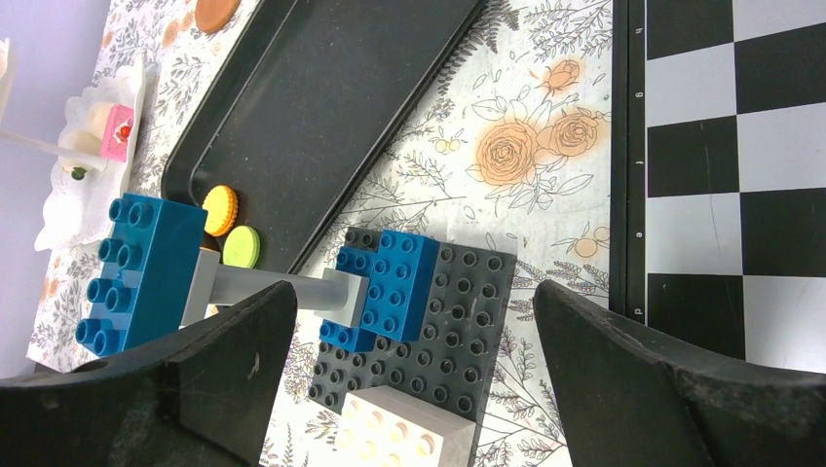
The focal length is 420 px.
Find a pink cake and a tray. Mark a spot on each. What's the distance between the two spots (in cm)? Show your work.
Pink cake: pixel (122, 116), depth ≈ 53.3 cm
Tray: pixel (311, 99), depth ≈ 37.4 cm
Gap in the image plane ≈ 28.5 cm
Depth gap = 53.3 - 37.4 = 15.9 cm
Straight-line distance = sqrt(gap in the image plane^2 + depth gap^2) = sqrt(28.5^2 + 15.9^2) = 32.6 cm
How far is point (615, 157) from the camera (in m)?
0.212
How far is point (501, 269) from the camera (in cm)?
24.0
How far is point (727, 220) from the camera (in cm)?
17.8
